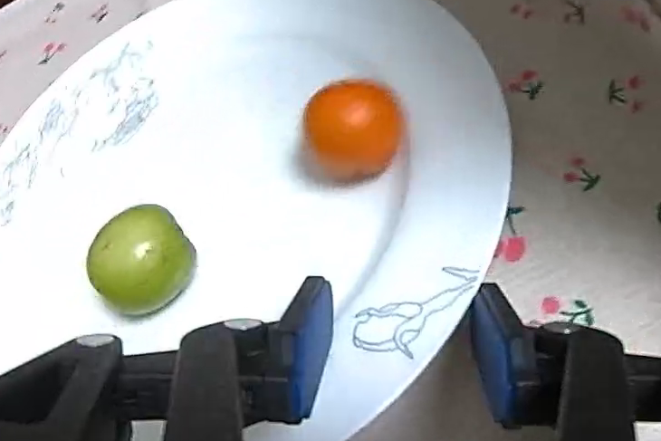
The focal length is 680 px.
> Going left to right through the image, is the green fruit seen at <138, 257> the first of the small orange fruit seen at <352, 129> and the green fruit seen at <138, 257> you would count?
yes
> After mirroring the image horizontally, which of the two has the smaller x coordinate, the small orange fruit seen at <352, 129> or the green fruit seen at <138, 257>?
the small orange fruit
